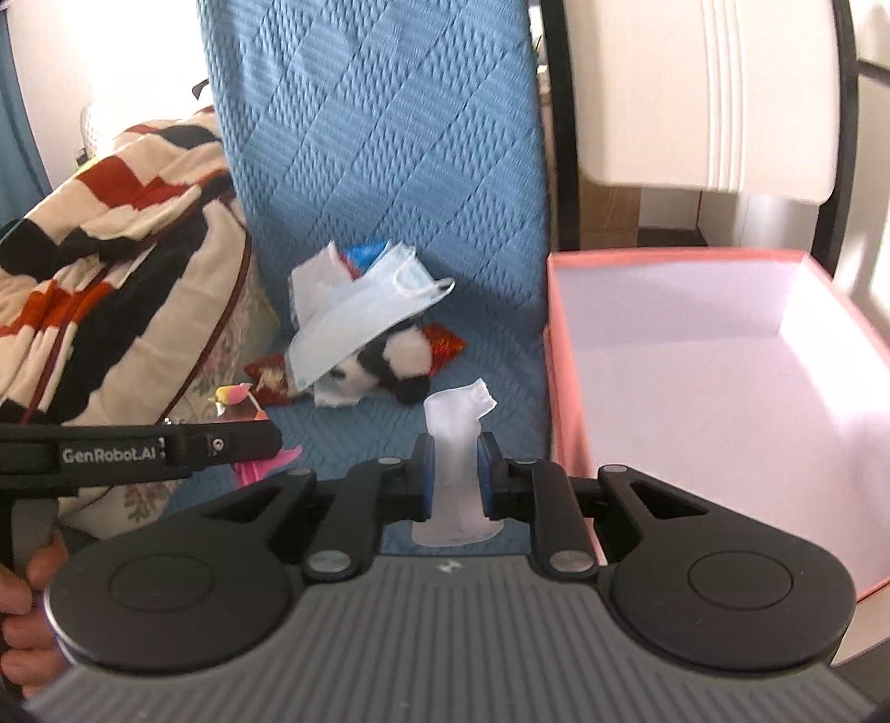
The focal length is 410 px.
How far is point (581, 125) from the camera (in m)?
0.314
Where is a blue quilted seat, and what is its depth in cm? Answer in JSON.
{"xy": [369, 119], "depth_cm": 35.3}
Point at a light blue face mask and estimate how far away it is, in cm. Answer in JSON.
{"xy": [396, 287], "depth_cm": 42.1}
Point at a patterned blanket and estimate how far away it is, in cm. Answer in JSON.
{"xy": [122, 277], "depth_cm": 37.9}
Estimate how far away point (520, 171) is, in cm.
34.5
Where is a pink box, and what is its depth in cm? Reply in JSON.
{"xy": [721, 372], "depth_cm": 37.1}
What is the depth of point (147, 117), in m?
1.123
